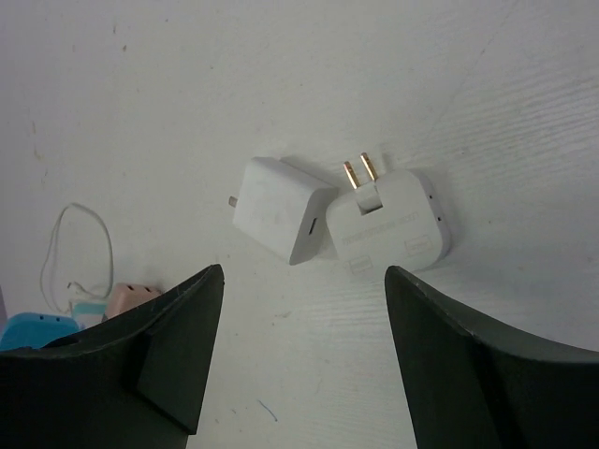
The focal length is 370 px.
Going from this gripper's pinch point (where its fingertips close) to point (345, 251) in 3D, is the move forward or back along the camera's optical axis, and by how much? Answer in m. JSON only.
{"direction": "forward", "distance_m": 0.074}

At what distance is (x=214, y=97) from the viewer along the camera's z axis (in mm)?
296

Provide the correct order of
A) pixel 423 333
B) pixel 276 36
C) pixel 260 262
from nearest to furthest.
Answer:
pixel 423 333, pixel 276 36, pixel 260 262

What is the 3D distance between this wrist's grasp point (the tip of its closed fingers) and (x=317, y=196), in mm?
83

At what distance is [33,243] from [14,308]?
18.8 cm

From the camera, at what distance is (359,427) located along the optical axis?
255 millimetres

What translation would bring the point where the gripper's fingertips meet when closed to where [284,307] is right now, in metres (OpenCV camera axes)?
(-0.015, 0.040, 0.130)

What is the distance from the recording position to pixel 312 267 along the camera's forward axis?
0.855 feet

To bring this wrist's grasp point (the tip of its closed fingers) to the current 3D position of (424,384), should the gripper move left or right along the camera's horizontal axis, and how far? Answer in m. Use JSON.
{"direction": "right", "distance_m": 0.034}

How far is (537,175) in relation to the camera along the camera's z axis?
17.5cm

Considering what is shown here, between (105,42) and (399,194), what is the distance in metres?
0.362

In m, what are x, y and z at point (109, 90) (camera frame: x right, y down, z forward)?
(-0.210, -0.149, 0.386)

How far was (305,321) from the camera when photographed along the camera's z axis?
0.886ft

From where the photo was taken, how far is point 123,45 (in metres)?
0.361

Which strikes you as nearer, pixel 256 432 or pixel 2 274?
pixel 256 432

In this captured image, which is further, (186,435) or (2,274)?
(2,274)

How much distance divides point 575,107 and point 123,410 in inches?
8.01

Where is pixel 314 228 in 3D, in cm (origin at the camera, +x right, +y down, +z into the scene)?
(0.4, -0.1, 23.8)

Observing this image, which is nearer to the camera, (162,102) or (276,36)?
(276,36)

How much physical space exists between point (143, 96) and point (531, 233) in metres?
0.344

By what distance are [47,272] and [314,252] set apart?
498mm

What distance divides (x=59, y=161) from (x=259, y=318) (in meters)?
0.374

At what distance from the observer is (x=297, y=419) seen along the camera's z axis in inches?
11.31

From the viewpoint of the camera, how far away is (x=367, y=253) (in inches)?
8.48

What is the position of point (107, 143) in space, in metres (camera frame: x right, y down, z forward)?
(-0.220, -0.095, 0.401)

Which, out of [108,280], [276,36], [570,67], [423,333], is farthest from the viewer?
[108,280]

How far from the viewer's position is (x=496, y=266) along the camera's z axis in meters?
0.191
